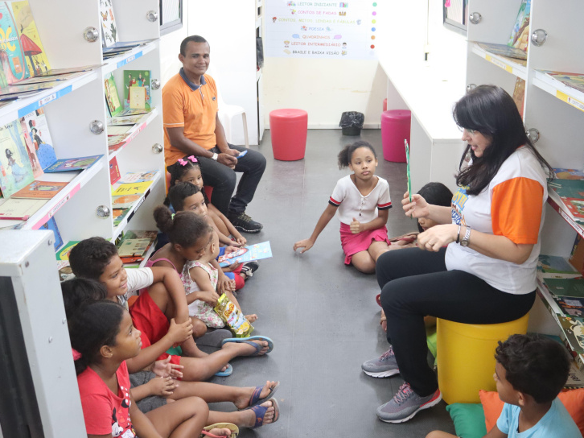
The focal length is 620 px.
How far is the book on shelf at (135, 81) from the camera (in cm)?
357.6
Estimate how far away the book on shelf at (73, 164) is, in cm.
258.6
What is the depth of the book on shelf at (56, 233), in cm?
270.4
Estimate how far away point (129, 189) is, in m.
3.343
